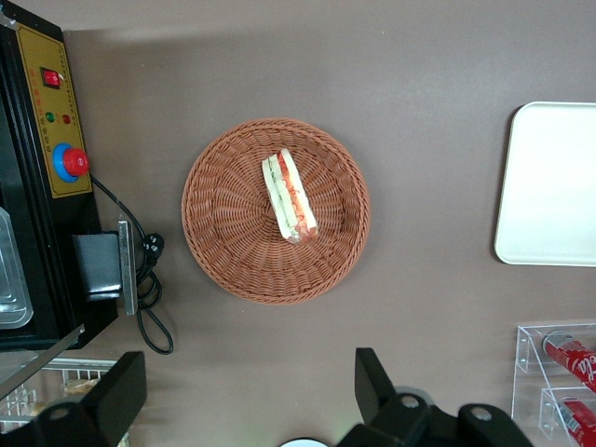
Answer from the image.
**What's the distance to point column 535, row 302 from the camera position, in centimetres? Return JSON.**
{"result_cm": 63.4}

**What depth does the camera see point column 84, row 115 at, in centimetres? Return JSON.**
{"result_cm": 58.7}

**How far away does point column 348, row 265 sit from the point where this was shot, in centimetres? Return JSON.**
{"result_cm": 57.4}

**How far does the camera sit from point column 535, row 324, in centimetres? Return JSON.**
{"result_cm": 64.3}

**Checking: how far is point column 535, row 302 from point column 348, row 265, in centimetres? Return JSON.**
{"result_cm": 35.2}

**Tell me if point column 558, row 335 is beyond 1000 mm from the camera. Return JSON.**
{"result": false}

